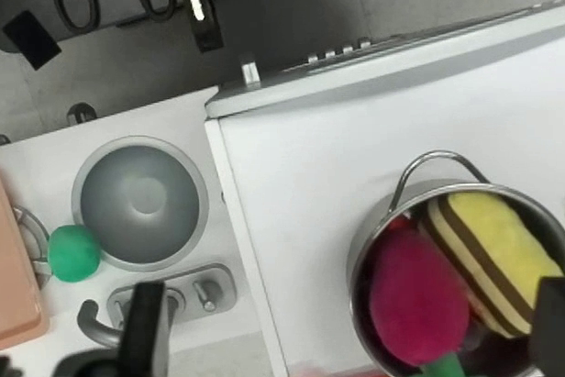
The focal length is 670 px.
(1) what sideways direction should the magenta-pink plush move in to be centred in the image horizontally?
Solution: Left
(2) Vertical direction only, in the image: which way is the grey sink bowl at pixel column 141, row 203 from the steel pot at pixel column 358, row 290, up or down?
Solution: Up
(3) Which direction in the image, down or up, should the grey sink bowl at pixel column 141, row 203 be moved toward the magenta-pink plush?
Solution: Down
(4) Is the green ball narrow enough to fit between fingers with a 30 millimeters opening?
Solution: No
